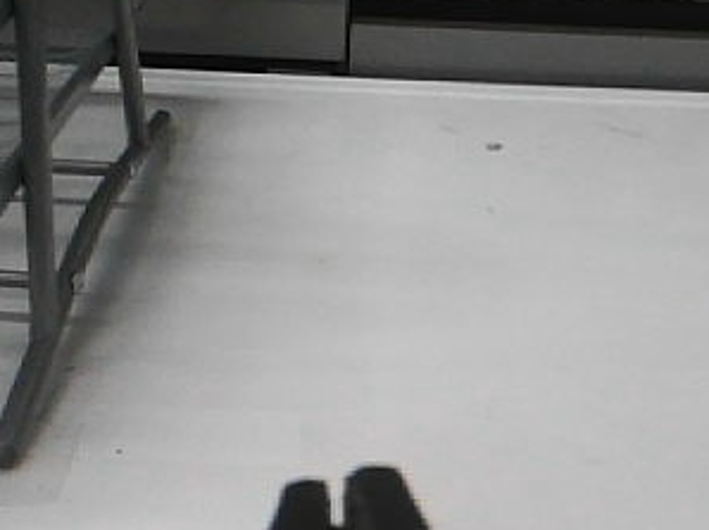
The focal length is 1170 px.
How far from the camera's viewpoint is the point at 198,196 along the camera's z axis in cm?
55.8

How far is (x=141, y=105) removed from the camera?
550mm

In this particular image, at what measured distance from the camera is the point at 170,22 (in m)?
0.69

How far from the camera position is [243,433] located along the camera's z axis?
0.41m

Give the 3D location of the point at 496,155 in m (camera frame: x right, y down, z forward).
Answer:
(0.073, -0.057, 0.606)

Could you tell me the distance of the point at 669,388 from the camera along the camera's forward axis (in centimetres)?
43.5

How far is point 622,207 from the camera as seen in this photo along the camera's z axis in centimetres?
56.0

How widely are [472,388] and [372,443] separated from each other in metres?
0.05

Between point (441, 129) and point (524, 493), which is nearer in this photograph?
point (524, 493)

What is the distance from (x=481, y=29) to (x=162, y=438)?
36.5 centimetres

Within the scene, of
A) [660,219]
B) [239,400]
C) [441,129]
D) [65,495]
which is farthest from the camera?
[441,129]

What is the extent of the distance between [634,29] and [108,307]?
1.186 ft

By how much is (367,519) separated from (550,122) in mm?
561

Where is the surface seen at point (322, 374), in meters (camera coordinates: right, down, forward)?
(-0.012, 0.041, 0.436)

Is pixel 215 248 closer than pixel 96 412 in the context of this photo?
No

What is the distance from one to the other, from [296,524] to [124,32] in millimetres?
447

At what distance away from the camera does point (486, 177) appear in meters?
0.58

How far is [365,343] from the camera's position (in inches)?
17.93

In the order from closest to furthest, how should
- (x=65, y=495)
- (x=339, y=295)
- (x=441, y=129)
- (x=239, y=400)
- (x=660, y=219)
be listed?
(x=65, y=495), (x=239, y=400), (x=339, y=295), (x=660, y=219), (x=441, y=129)

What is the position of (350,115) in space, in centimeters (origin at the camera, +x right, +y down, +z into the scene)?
(-0.2, -8.3, 64.5)

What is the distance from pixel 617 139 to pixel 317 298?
0.23 m

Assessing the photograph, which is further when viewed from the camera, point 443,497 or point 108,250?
point 108,250

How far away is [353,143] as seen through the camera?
2.009ft
